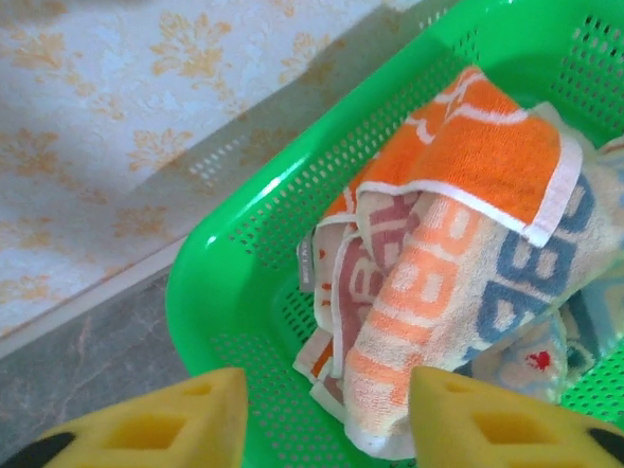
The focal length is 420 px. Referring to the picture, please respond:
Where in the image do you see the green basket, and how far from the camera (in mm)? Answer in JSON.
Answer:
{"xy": [212, 297], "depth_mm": 307}

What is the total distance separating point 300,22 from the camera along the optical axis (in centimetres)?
28.9

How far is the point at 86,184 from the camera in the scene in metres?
0.340

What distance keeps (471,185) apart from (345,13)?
0.543 ft

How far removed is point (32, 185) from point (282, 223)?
0.192m

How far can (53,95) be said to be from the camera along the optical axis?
268 millimetres

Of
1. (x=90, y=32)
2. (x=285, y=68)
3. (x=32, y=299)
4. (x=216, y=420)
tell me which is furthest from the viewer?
(x=32, y=299)

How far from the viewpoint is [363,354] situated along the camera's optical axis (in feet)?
0.751

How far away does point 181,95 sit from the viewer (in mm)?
304

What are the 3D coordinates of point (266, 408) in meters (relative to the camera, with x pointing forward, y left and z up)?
(0.270, 0.029, -0.113)

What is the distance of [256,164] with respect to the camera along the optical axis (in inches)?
15.58

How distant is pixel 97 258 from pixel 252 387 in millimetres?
242

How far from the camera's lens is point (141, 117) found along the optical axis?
1.003 feet

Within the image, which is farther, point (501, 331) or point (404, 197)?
point (404, 197)

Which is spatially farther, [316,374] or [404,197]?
[316,374]

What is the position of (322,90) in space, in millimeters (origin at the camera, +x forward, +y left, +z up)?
(349, -9, 122)

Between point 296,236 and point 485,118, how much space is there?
17.6 cm

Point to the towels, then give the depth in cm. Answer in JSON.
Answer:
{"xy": [459, 244], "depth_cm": 22.5}

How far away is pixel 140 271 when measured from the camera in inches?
17.16
